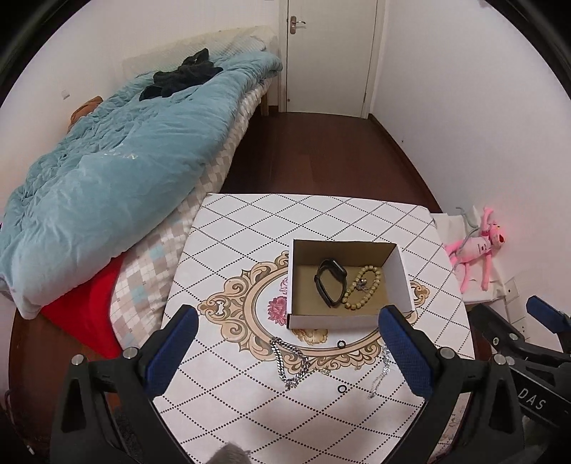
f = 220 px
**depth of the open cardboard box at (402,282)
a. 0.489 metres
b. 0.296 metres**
b. 0.296 metres

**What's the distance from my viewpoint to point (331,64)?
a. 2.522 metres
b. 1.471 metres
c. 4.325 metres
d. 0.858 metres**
b. 1.471 metres

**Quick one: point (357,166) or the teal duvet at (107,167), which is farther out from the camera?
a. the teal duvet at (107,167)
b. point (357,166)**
b. point (357,166)

